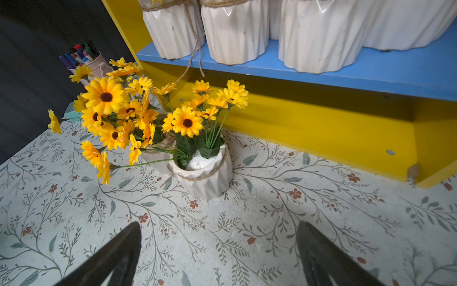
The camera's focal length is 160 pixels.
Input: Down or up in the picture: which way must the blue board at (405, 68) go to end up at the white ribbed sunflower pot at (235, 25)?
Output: Up
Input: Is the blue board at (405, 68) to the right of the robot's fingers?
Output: Yes
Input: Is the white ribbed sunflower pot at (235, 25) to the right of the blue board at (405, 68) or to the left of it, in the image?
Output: Left
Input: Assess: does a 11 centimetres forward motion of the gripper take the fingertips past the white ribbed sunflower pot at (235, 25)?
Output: No
